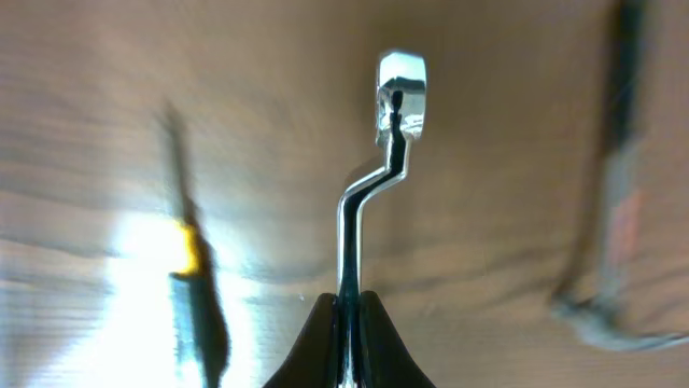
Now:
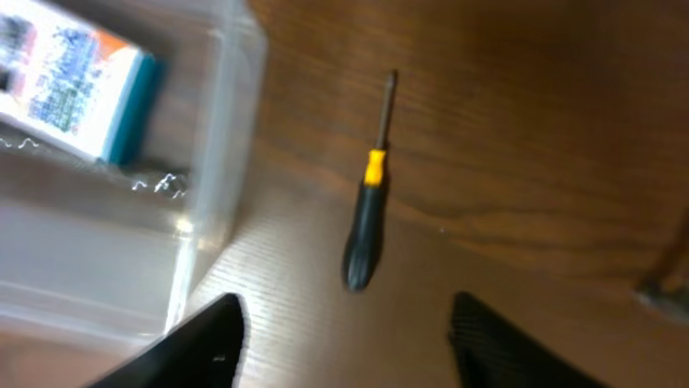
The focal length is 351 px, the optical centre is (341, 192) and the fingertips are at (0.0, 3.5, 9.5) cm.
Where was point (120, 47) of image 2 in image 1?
out of view
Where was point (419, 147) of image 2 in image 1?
[238, 202]
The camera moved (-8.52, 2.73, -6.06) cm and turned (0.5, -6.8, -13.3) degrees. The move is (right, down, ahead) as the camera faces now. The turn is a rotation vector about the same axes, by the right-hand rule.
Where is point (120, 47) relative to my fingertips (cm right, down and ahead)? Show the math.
In image 1: out of view, so can't triangulate
Depth by eye ≈ 21.3 cm
Right of the camera ≈ -13.6 cm
Down from the camera ≈ -8.9 cm
Offset = (right, down, depth) - fingertips = (-13.6, -8.9, 21.3) - (0.0, 3.5, 9.5) = (-13.6, -12.4, 11.8) cm
Between the fingers? no
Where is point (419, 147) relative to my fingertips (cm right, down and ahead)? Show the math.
In image 1: (238, 202)
Lens distortion: small
With the camera's turn undone = (238, 202) rotated by (-0.5, 6.8, 13.3) degrees = (282, 186)
Parallax in x = 282 - 419 = -137 px
Pixels from centre = 282 - 341 = -59 px
Depth = (focal length · move right - pixels from centre · move ahead) / parallax = (351 · (-8.52) - (-59) · (-6.06)) / (-137) = (-2990.52 - 357.54) / (-137) = -3348.06 / (-137) = 24.4 cm
Right of the camera = (x - centre x) · depth / focal length = (419 - 341) · 24.4 / 351 = 5.4 cm
Down from the camera = (y - centre y) · depth / focal length = (147 - 192) · 24.4 / 351 = -3.1 cm
Offset = (right, down, depth) - fingertips = (5.4, -3.1, 24.4) - (0.0, 3.5, 9.5) = (5.4, -6.6, 14.9) cm
Between the fingers? no
